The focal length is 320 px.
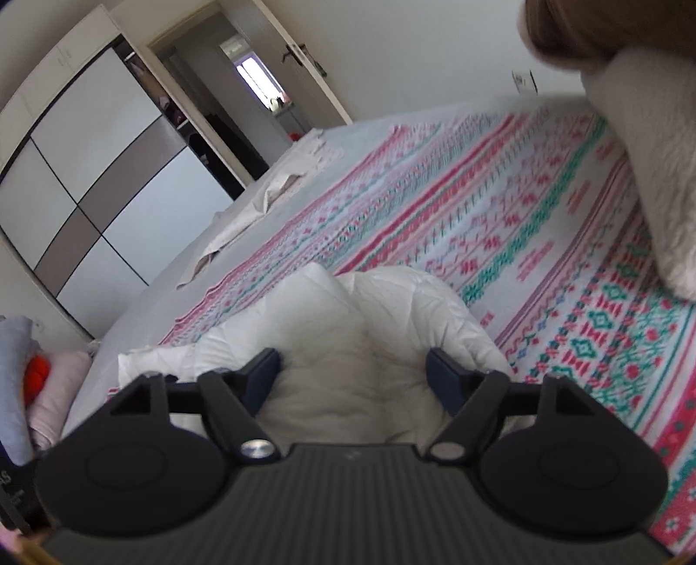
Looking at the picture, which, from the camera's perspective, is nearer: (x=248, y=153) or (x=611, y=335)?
(x=611, y=335)

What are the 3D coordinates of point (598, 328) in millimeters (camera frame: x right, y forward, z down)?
(123, 125, 24)

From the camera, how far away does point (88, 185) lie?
60.99 inches

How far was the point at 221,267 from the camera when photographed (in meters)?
0.645

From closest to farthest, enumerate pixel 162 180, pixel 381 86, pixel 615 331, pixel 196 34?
pixel 615 331 < pixel 381 86 < pixel 162 180 < pixel 196 34

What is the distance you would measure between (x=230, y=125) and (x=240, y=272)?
135.90 inches

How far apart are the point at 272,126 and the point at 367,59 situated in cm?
241.1

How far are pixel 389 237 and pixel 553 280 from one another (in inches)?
7.18

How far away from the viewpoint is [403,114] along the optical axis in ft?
2.145

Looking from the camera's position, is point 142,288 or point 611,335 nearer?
point 611,335

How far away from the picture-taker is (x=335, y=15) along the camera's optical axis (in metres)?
1.208

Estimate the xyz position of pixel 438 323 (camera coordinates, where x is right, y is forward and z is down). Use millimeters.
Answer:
(38, 138, 19)

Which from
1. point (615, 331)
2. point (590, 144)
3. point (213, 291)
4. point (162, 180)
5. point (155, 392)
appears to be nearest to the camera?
point (155, 392)

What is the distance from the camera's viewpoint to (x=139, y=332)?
0.748 m

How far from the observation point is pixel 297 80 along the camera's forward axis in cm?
194.2

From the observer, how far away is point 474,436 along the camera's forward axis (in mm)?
61

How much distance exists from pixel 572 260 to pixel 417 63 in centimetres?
140.9

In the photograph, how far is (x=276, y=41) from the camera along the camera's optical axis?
166.2 cm

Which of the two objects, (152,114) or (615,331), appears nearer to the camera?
(615,331)

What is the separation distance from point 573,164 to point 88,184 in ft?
7.935

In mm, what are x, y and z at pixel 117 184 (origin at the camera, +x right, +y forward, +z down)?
(-1538, 1635, -626)

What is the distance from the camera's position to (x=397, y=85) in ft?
4.612

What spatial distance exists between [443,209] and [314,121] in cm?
246.8
